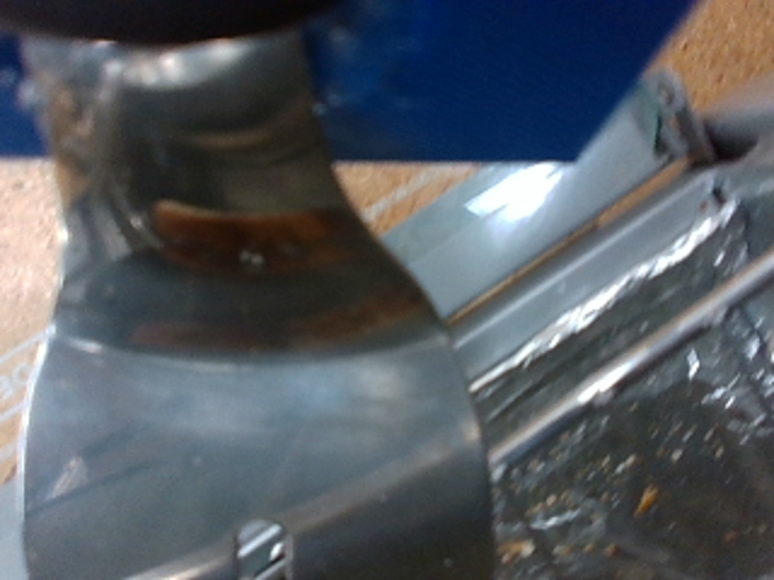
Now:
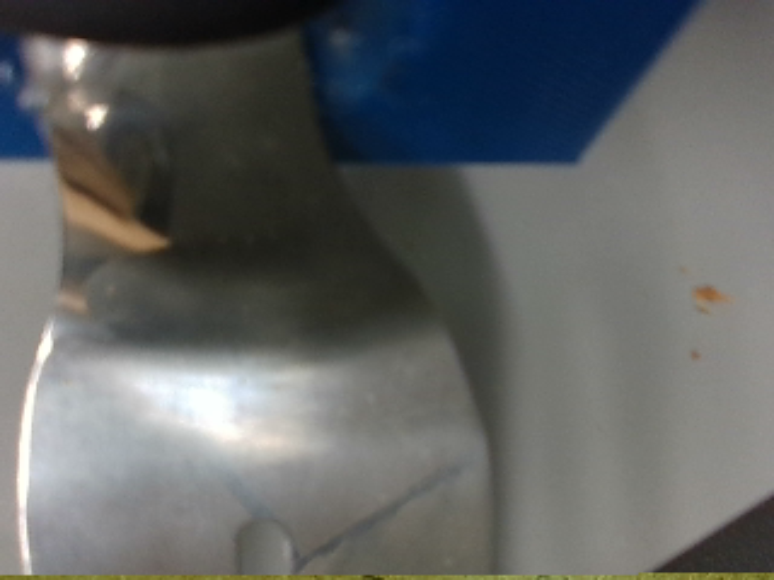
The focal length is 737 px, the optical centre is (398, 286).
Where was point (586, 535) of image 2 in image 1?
out of view
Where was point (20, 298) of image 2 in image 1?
out of view
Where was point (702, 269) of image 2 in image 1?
out of view
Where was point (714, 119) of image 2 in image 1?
out of view
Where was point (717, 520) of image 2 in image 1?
out of view
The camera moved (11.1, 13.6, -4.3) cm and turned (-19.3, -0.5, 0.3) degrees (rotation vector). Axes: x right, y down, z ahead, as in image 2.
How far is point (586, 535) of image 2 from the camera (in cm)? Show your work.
Match in image 1: out of view, so can't triangulate
Estimated depth ≈ 11.8 cm
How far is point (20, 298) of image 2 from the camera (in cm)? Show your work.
Match in image 1: out of view, so can't triangulate
Estimated depth ≈ 8.9 cm
